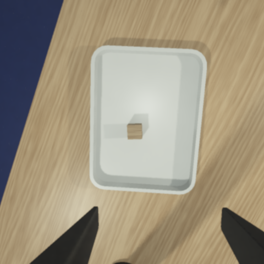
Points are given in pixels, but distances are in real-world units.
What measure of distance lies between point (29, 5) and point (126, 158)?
1.031 metres

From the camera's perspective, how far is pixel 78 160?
39.8 cm

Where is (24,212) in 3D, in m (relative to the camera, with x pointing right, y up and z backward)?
(-0.224, -0.169, -0.425)

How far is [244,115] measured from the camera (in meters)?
0.359

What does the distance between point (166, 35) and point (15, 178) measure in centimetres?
40.5

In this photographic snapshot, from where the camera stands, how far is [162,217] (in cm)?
40.3

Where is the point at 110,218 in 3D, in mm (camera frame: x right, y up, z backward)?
(-43, -179, -412)

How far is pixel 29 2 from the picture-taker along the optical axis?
3.264 feet

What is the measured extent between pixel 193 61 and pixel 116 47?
0.450ft

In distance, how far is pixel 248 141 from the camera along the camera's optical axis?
1.199ft

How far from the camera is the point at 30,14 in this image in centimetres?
100.4

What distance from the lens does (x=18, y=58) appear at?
3.419 ft

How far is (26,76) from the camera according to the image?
1.053 metres

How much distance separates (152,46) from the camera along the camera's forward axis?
35.3 cm

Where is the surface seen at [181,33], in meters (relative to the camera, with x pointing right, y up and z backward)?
(0.088, 0.174, -0.346)
